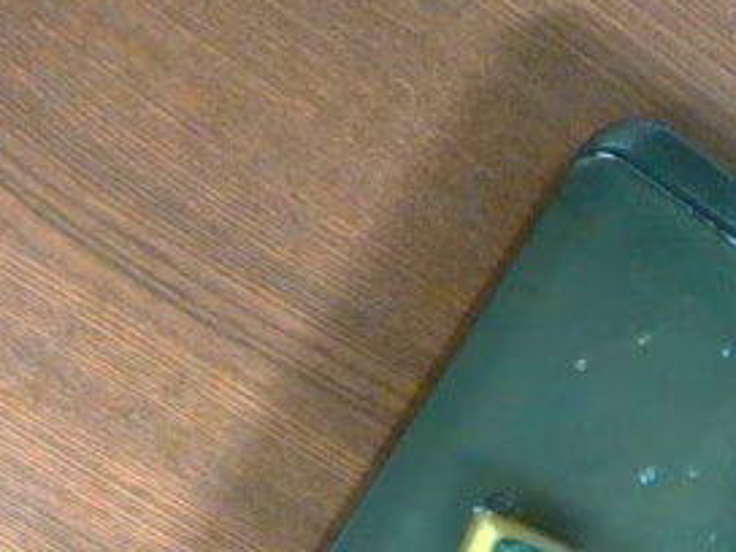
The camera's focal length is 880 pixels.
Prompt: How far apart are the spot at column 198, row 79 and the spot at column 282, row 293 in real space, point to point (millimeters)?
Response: Around 88 mm, point to point.

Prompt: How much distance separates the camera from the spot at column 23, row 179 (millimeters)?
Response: I'd say 325 mm.

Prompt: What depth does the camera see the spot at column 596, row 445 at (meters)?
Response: The spot at column 596, row 445 sits about 0.353 m away.

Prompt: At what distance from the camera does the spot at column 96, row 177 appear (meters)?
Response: Approximately 0.329 m.

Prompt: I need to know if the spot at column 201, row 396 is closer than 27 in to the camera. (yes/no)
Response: yes

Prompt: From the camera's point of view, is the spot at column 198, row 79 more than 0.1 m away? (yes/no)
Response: yes

